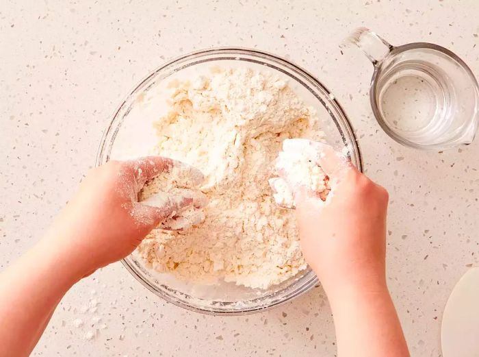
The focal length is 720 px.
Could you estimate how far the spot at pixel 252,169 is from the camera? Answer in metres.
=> 0.668 m
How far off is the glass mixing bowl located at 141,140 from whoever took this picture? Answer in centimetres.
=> 71.3 cm
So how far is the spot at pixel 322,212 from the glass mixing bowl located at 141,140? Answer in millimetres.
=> 205 mm
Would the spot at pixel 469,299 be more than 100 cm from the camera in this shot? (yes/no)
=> no
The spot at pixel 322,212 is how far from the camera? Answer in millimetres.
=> 616 mm
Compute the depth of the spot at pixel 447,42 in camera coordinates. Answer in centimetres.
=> 74.4 cm
